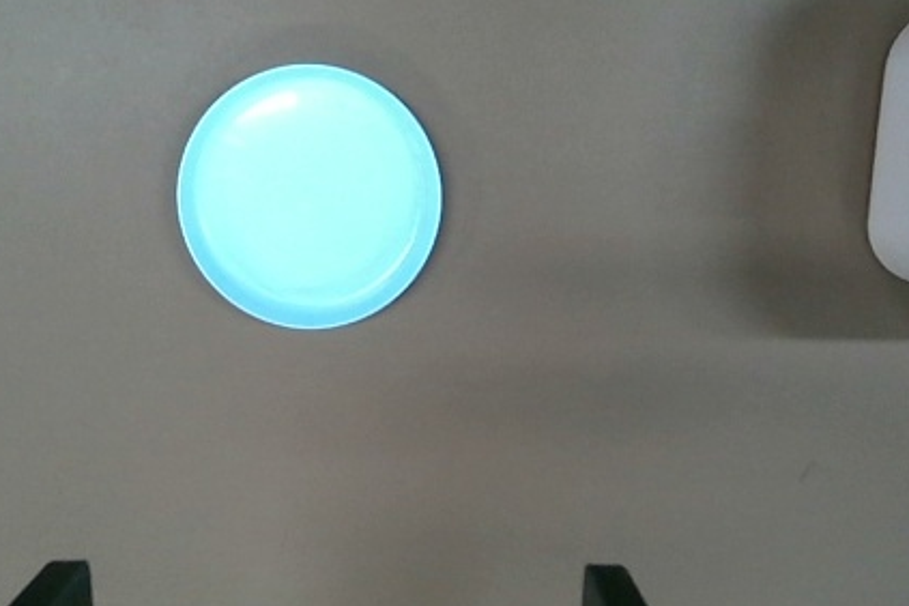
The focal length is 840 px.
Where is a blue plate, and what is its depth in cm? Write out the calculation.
Position in the image: (308, 181)
Edges: (179, 196), (441, 196)
Apparent size = 441 - 179 = 262 px
Real size ≈ 18.5 cm
Distance from the camera = focal length · real size / apparent size = 840 · 18.5 / 262 = 59.3 cm
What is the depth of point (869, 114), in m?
0.599
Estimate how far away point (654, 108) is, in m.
0.596
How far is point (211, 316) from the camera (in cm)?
61.8
